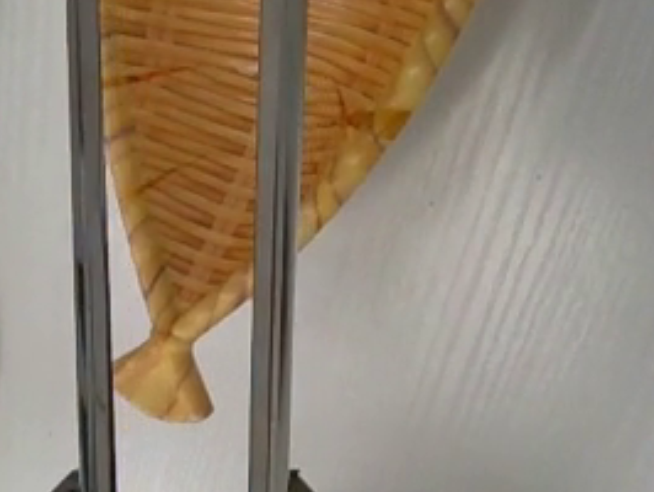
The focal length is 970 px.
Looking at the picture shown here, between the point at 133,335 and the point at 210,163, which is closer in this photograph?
the point at 210,163

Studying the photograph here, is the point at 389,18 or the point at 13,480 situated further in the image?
the point at 13,480

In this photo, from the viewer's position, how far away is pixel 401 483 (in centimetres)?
27.8

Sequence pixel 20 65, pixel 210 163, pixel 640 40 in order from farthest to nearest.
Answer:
pixel 20 65 > pixel 210 163 > pixel 640 40

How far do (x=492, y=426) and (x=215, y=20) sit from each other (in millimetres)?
127

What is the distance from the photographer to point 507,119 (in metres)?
0.24

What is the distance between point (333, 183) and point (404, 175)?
0.121ft

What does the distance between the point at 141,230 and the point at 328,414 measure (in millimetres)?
83

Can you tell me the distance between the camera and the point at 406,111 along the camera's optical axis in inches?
8.37

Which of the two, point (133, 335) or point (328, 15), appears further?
point (133, 335)

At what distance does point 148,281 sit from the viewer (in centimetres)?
24.0

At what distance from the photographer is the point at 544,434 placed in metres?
0.26

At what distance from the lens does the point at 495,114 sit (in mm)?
237

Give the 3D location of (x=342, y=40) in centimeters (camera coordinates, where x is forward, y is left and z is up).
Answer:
(23.4, -0.3, 4.8)

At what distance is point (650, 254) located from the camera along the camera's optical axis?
9.11 inches

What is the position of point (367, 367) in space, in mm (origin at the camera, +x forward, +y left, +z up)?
(272, -11, -34)

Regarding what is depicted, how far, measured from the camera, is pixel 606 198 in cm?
23.2

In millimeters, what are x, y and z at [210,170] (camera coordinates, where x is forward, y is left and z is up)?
(245, 30, 19)

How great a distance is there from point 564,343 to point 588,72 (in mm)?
65

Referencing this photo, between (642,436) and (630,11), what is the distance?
0.330 feet

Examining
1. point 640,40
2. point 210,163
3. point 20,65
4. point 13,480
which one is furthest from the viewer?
point 13,480

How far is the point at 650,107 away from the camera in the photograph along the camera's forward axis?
0.22 metres

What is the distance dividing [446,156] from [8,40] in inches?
5.52
